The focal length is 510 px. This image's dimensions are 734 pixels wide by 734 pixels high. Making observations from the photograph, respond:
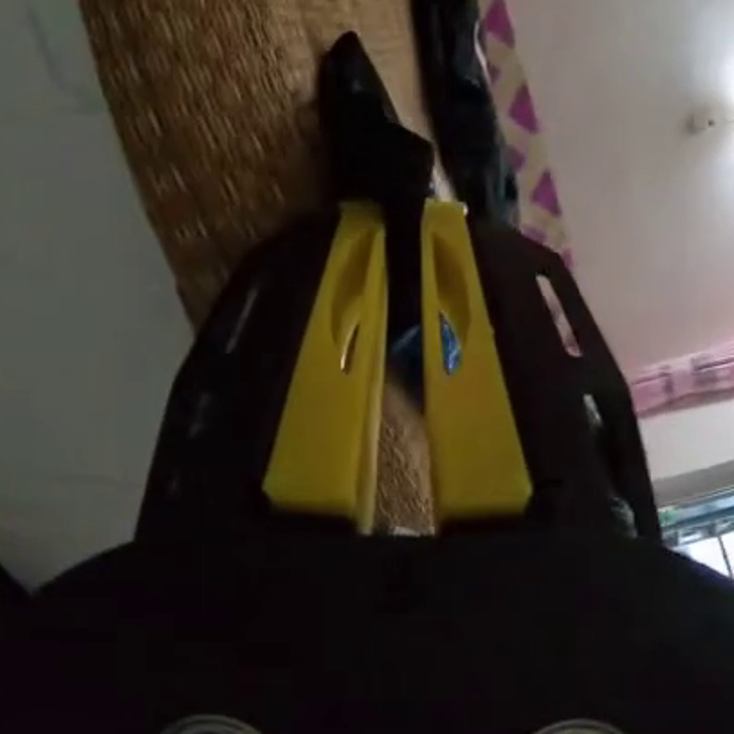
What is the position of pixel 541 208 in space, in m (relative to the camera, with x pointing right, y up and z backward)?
(0.865, 0.749, -2.318)

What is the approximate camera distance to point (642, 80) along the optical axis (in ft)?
5.868

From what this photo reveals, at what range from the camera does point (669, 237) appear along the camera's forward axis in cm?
217.4

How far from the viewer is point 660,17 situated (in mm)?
1593

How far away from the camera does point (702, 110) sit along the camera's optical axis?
177.5 cm

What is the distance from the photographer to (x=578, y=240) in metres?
2.359

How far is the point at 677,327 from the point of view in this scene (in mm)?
2421

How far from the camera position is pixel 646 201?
211.2cm

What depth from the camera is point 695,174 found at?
1954 mm

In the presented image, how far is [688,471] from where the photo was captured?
2.171 metres

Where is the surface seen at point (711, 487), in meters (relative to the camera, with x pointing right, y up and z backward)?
(1.613, -0.700, -2.163)
